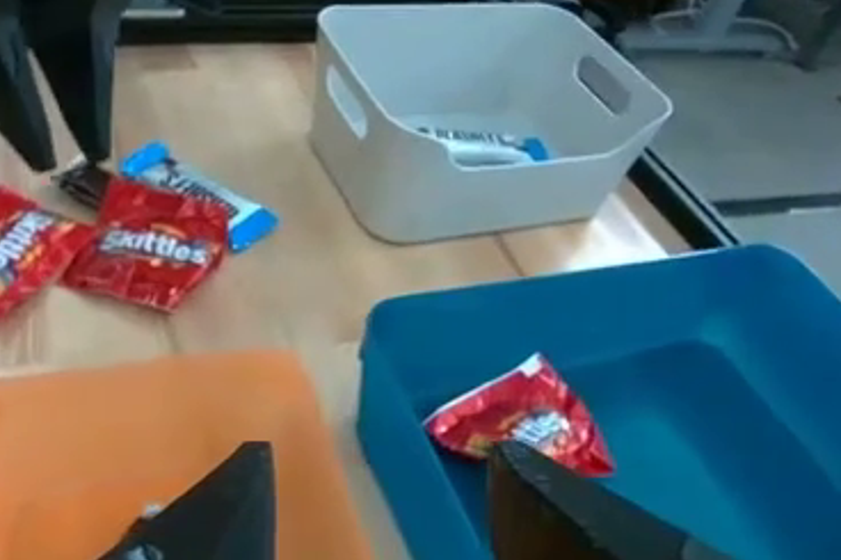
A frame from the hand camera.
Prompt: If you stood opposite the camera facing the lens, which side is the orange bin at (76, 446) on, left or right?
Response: right

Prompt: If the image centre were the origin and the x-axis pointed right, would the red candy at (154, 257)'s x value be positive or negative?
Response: negative

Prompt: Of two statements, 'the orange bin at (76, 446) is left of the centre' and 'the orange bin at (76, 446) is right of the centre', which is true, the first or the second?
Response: the first

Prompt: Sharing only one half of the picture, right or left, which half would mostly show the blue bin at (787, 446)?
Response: right

